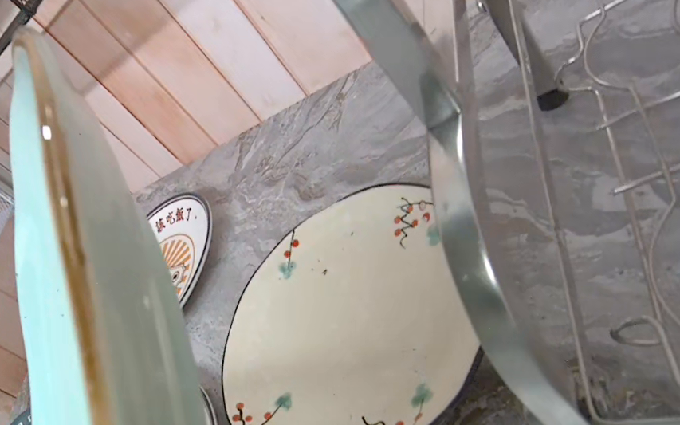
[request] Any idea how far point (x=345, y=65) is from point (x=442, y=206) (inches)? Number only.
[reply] 16.2
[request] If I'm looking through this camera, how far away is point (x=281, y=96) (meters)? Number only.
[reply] 0.597
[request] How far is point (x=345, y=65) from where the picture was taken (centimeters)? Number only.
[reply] 56.5
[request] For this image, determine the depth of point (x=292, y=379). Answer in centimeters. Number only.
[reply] 36.2
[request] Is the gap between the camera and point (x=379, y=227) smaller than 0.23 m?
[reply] no
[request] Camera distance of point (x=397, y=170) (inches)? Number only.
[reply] 17.3
